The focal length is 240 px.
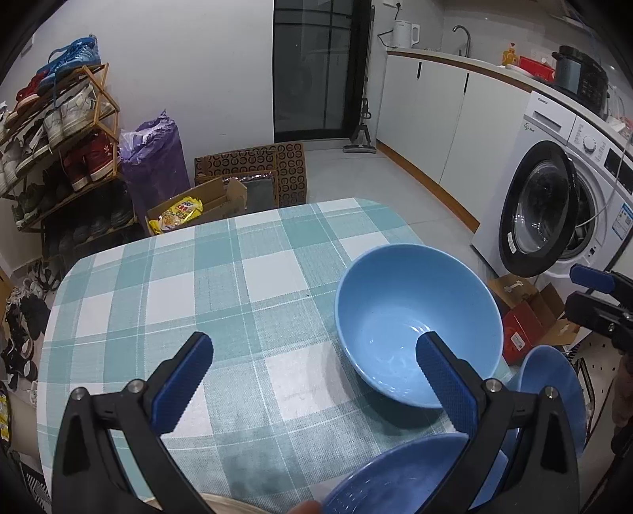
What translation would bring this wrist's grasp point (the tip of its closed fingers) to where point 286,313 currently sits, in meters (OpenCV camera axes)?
(-0.034, 0.027, 0.157)

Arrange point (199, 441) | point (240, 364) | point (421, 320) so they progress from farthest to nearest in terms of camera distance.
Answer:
point (421, 320), point (240, 364), point (199, 441)

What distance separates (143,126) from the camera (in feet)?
2.03

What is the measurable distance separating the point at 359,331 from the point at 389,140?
5.883ft

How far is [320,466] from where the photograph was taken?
0.17 m

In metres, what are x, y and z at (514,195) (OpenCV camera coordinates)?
(0.808, -0.268, 0.706)

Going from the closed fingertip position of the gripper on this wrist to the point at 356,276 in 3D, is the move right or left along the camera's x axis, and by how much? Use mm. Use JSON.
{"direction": "right", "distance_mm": 40}

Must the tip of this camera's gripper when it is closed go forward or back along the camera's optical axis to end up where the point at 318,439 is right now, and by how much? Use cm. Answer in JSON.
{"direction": "forward", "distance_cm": 5.8}

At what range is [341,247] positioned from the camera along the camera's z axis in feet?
1.21

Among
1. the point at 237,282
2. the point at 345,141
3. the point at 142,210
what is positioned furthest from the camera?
the point at 345,141

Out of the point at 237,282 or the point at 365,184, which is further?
the point at 365,184

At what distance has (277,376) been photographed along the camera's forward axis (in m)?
0.23

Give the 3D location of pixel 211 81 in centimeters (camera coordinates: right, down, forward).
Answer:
(-40.4, -70.6, 68.7)

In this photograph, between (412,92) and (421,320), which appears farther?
(412,92)

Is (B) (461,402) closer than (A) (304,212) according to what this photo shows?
Yes

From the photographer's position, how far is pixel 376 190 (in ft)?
4.48

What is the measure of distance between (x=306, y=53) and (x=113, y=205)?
146.4 centimetres

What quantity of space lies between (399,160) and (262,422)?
5.928 ft

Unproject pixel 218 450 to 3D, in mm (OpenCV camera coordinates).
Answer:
(-94, 185, 170)

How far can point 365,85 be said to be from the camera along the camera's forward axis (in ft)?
4.66

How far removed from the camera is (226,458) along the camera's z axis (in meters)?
0.17

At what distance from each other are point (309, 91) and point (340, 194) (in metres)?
0.85

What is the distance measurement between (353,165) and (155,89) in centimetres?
133.0

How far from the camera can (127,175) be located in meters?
0.57

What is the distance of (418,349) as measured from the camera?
0.11m

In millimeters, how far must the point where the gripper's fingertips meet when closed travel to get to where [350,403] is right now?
143

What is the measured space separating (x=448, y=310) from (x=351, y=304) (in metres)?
0.12
